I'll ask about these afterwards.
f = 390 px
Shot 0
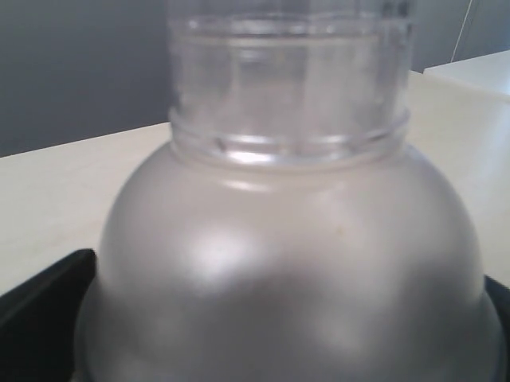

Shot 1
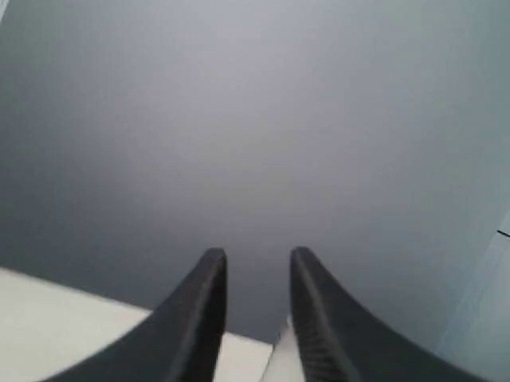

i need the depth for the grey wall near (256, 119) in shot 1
roughly 1.030 m
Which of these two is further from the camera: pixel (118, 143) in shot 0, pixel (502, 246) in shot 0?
pixel (118, 143) in shot 0
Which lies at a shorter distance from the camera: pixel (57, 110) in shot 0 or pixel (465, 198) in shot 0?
pixel (465, 198) in shot 0
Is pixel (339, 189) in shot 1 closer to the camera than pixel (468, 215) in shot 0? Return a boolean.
false
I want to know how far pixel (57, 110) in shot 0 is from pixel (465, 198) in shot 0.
roughly 0.704 m
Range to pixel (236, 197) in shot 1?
roughly 1.054 m
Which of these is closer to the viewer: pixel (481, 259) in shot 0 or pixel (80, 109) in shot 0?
pixel (481, 259) in shot 0
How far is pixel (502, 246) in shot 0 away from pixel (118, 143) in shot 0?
roughly 0.430 m
